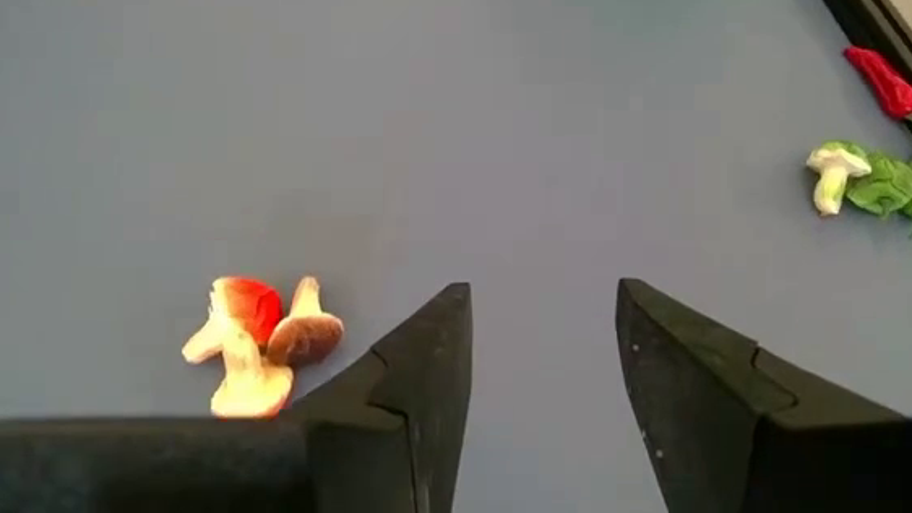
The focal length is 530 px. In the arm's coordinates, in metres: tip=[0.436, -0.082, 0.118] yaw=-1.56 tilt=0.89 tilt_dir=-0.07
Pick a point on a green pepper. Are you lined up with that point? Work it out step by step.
Green pepper: at (881, 190)
Where the gripper would land if it went straight down: (485, 409)
Error right in the image ≈ 0.190 m
Error up in the image ≈ 0.101 m
Image right, in the arm's axes = (cos(yaw), sin(yaw)) = (cos(-1.56), sin(-1.56)) = (0.011, -1.000)
Image up, in the arm's axes = (-sin(yaw), cos(yaw)) = (1.000, 0.011)
Move = error right · image right + error up · image up = 0.190 · (0.011, -1.000) + 0.101 · (1.000, 0.011) = (0.103, -0.189) m
New position = tip + move = (0.436, -0.082) + (0.103, -0.189) = (0.539, -0.271) m
Length of the move = √(0.103² + (-0.189)²) = 0.215 m
Lined up (within 0.02 m)? 0.215 ≥ 0.02, so no
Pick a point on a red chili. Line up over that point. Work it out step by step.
Red chili: at (899, 98)
Where the gripper would land if it went straight down: (485, 409)
Error right in the image ≈ 0.225 m
Error up in the image ≈ 0.163 m
Image right, in the arm's axes = (cos(yaw), sin(yaw)) = (cos(-1.56), sin(-1.56)) = (0.011, -1.000)
Image up, in the arm's axes = (-sin(yaw), cos(yaw)) = (1.000, 0.011)
Move = error right · image right + error up · image up = 0.225 · (0.011, -1.000) + 0.163 · (1.000, 0.011) = (0.165, -0.223) m
New position = tip + move = (0.436, -0.082) + (0.165, -0.223) = (0.601, -0.305) m
Length of the move = √(0.165² + (-0.223)²) = 0.277 m
Lined up before moving (within 0.02 m)? 0.277 ≥ 0.02, so no
